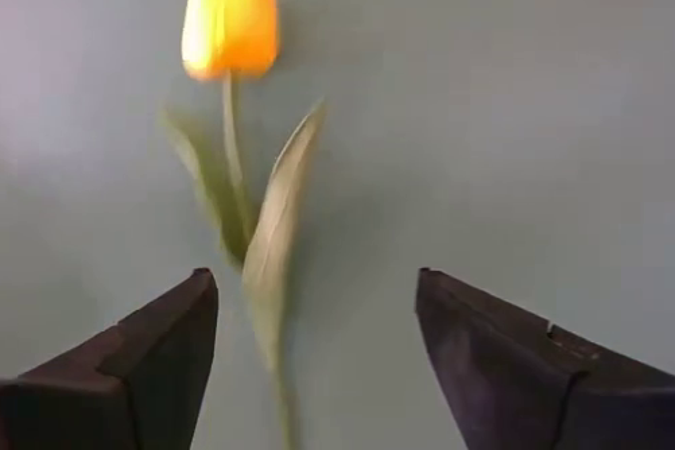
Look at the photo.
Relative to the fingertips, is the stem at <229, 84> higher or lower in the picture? In the picture, the stem at <229, 84> appears higher than the fingertips.
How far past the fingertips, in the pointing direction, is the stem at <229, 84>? 8.0 cm.
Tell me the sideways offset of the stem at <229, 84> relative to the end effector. Roughly 3.0 cm to the left for the stem at <229, 84>.
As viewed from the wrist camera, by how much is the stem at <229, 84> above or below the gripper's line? Moving 4.4 cm up aligns it.
